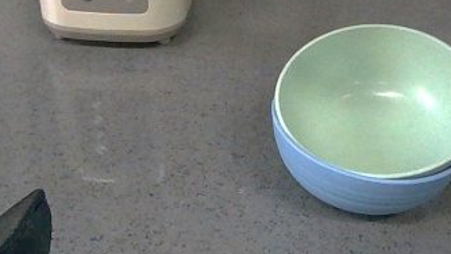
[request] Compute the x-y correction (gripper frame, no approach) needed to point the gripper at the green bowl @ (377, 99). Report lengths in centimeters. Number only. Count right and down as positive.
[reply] (11.3, 14.0)
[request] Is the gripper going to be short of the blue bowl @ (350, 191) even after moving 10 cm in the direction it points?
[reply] Yes.
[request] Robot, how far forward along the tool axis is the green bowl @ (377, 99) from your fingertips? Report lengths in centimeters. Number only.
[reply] 28.1
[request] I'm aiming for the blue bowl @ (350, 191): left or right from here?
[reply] right
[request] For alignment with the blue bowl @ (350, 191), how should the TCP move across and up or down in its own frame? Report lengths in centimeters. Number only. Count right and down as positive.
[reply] (7.2, 14.6)
